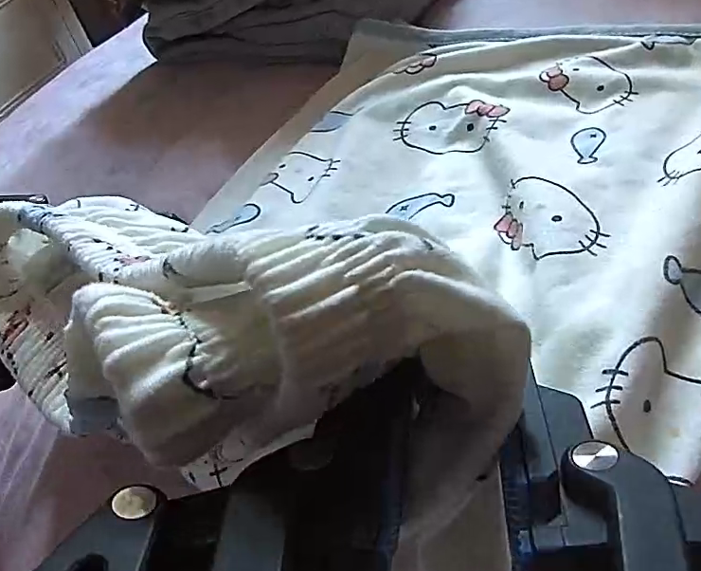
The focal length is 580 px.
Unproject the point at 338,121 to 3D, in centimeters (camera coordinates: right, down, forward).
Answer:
(-0.7, -8.2, 28.5)

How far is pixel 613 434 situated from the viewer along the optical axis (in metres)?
0.119

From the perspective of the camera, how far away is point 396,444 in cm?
8.9

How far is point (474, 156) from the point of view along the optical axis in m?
0.226

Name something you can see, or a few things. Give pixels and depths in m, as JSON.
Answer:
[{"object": "waistband", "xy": [261, 303], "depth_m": 0.087}, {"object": "pants", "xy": [640, 171], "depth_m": 0.179}]

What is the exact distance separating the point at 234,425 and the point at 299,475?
13mm

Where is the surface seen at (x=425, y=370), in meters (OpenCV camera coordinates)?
(0.012, 0.014, 0.094)

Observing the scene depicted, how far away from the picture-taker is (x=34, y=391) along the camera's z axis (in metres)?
0.122

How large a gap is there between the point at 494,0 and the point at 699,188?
0.272 m

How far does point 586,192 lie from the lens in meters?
0.180

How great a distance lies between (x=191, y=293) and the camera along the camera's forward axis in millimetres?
94

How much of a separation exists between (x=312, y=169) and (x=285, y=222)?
0.038 meters

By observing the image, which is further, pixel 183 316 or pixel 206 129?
pixel 206 129

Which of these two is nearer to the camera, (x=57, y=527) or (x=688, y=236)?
(x=688, y=236)

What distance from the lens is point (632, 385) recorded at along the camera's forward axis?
12.5 cm

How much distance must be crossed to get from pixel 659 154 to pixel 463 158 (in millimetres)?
78

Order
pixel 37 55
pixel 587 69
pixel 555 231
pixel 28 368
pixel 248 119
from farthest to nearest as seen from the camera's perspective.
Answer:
1. pixel 37 55
2. pixel 248 119
3. pixel 587 69
4. pixel 555 231
5. pixel 28 368

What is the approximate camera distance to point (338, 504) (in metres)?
0.080
